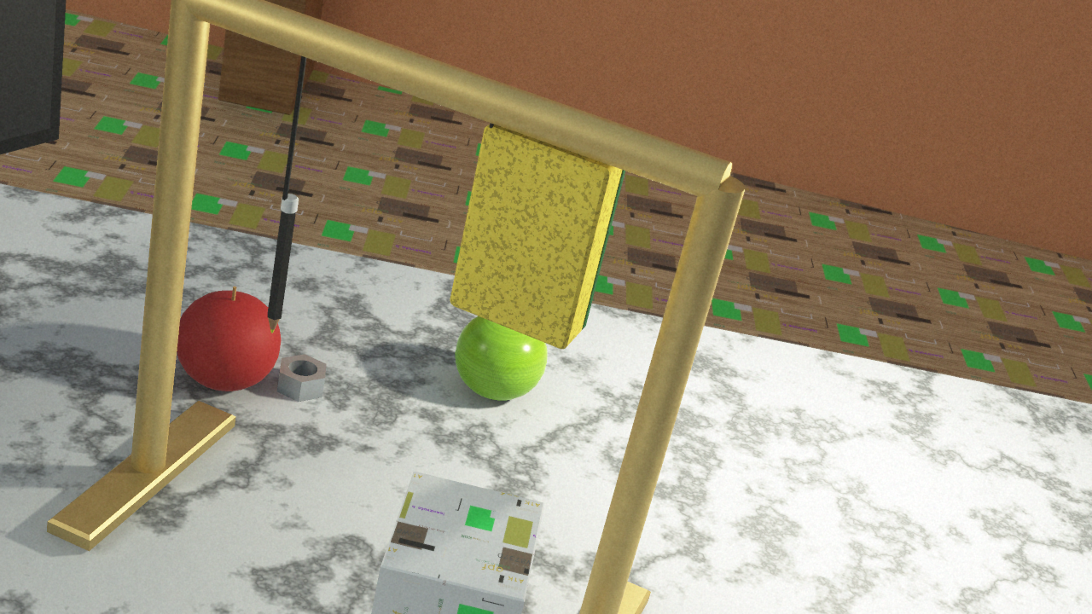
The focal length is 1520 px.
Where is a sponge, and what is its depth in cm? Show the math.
Pixel: (535, 236)
Endpoints: (466, 221), (603, 256)
Size in the image = √((603 − 466)² + (256 − 221)²) = 141 px
True size ≈ 7.5 cm
Distance = focal length × true size / size in the image = 1520 × 7.5 / 141 = 80.9 cm
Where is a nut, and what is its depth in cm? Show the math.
Pixel: (301, 378)
Endpoints: (279, 374), (324, 381)
Size in the image = √((324 − 279)² + (381 − 374)²) = 46 px
True size ≈ 3.2 cm
Distance = focal length × true size / size in the image = 1520 × 3.2 / 46 = 105.7 cm
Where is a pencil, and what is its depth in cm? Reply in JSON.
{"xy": [281, 259], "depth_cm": 86.0}
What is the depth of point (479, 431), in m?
1.091
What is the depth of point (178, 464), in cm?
97.2
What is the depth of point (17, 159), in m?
2.939
